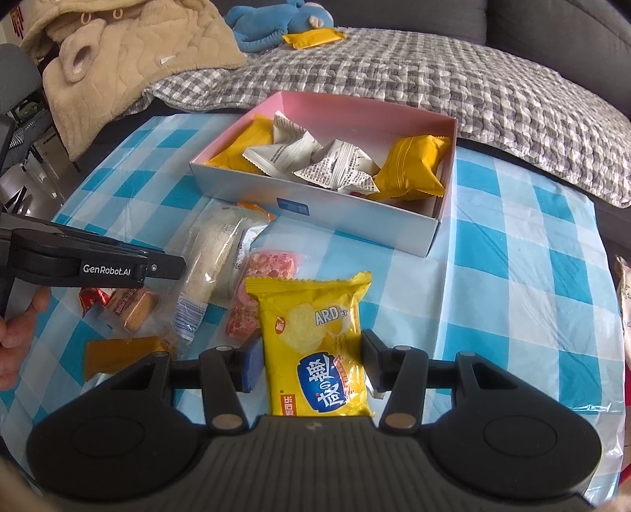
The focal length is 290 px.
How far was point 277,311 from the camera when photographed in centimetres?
13.2

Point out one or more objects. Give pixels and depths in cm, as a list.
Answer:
- yellow cracker pack [315,346]: 12.9 cm

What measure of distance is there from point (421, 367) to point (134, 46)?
2.881ft

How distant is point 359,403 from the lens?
0.412 ft

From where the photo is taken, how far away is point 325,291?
135mm

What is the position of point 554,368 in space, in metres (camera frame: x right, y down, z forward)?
(0.195, 0.081, 0.166)

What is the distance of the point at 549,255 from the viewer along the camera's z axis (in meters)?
0.23

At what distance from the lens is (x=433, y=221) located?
0.20 meters

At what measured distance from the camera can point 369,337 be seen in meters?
0.12

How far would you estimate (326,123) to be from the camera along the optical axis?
37.7 cm

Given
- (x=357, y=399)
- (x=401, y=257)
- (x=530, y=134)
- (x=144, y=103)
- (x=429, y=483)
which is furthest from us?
(x=144, y=103)

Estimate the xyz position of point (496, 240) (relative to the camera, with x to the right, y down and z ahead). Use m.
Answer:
(0.177, -0.027, 0.242)

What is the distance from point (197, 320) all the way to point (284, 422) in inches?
7.02

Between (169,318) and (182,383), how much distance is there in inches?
5.62

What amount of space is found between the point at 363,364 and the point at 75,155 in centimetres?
86.9

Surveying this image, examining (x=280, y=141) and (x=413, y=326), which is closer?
(x=413, y=326)

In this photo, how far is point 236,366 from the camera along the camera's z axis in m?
0.09

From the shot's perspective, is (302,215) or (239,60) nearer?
(302,215)
